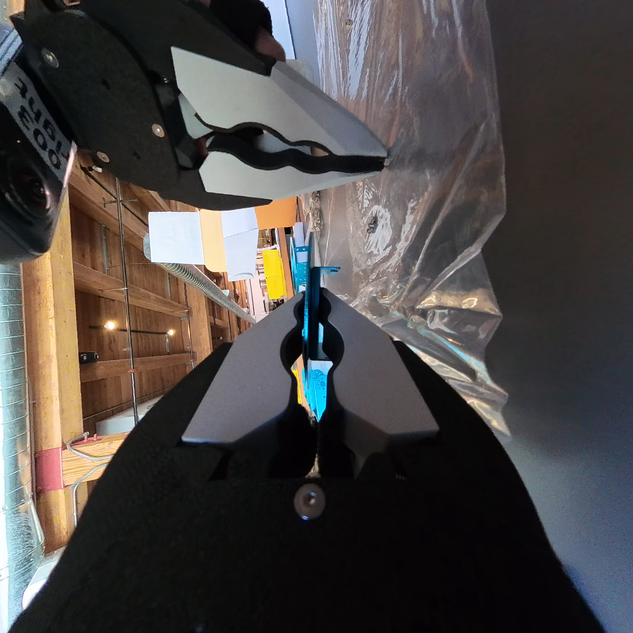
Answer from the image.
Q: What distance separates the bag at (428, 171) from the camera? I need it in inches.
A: 4.2 in
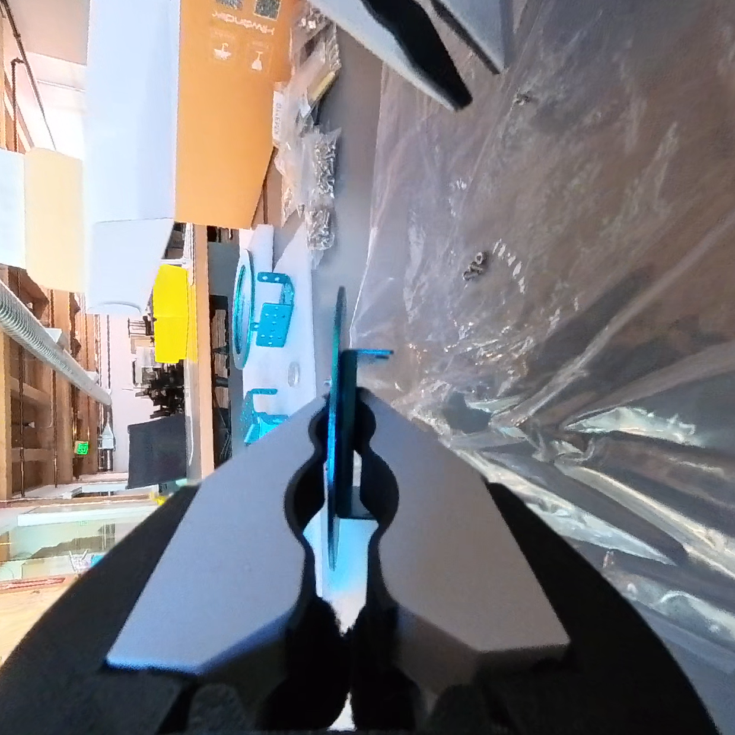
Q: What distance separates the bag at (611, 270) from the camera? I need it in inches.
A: 5.0 in
